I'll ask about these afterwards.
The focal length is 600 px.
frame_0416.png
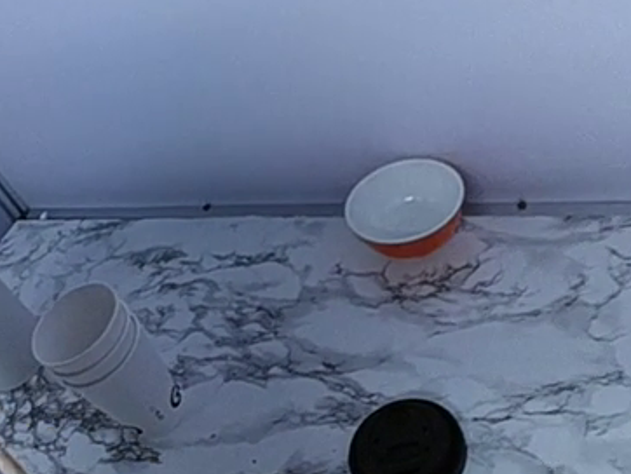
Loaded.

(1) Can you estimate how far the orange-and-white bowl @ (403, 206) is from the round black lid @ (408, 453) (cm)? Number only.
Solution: 26.8
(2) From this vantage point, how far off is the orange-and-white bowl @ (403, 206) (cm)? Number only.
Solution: 61.0
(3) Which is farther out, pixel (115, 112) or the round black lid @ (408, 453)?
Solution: pixel (115, 112)
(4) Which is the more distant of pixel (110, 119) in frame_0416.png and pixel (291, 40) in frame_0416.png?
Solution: pixel (110, 119) in frame_0416.png
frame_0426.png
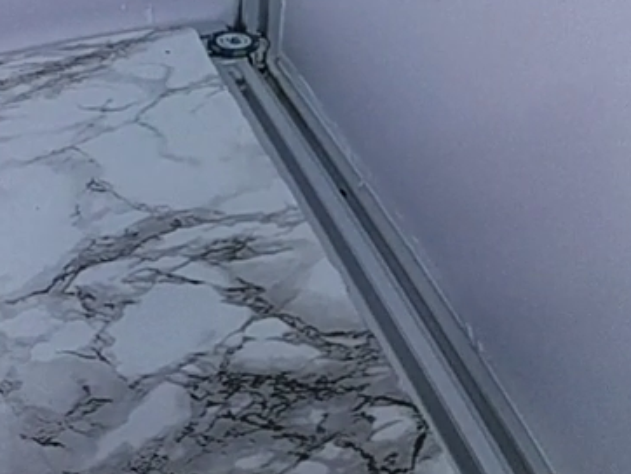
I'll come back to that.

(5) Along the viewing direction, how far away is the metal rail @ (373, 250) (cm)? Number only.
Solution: 29.7
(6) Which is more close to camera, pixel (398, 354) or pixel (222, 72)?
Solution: pixel (398, 354)
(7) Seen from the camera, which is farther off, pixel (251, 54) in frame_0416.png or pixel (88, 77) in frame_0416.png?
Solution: pixel (88, 77) in frame_0416.png
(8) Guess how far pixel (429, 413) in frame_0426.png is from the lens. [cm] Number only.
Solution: 22.5
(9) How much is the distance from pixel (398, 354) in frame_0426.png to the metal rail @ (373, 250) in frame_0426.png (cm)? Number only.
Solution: 6.8
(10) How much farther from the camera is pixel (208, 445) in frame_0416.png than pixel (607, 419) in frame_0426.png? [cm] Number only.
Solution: 29.6
